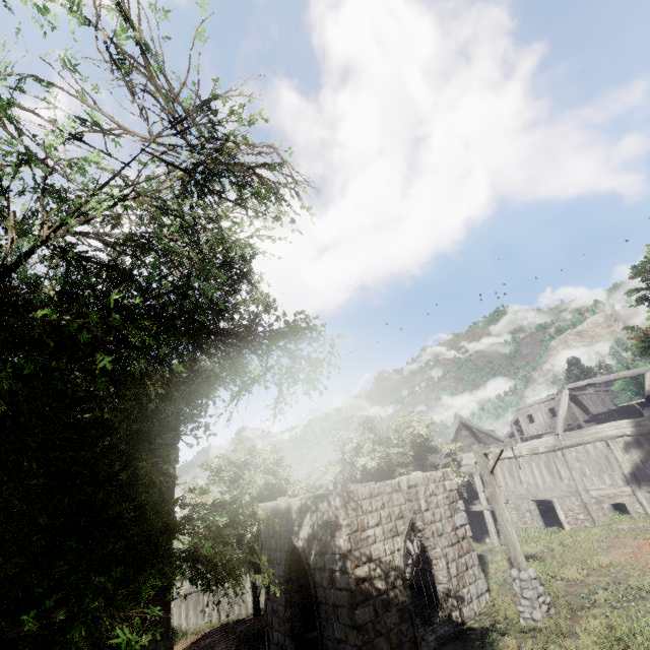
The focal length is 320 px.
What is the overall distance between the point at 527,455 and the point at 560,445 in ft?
6.96

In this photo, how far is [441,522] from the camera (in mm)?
12039

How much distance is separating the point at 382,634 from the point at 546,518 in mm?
19328

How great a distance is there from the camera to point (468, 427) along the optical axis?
30453 millimetres

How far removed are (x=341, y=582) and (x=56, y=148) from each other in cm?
1153

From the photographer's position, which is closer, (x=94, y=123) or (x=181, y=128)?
(x=94, y=123)

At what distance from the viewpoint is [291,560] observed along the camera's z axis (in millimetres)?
11883

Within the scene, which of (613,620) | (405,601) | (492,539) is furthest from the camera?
(492,539)

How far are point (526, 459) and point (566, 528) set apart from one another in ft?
12.7

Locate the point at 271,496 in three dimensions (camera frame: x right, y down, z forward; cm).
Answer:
(-296, 949, 1802)

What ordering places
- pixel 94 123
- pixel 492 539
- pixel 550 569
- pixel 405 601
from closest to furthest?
pixel 94 123
pixel 405 601
pixel 550 569
pixel 492 539

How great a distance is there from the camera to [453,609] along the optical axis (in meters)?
10.6

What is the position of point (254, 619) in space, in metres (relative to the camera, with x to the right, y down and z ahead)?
(-3.52, 14.66, 16.20)

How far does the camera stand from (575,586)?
11055 mm

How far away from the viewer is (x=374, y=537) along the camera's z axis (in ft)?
33.6

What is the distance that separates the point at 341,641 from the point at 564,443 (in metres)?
17.2

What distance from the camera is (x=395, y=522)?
10.9m

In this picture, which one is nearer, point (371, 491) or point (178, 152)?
point (178, 152)

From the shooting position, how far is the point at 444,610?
10734mm

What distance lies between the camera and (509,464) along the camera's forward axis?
21.7 m

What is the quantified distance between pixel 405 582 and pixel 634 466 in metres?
15.0

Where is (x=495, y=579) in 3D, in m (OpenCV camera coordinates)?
(6.96, 10.41, 13.30)

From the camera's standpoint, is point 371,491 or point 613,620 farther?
point 371,491
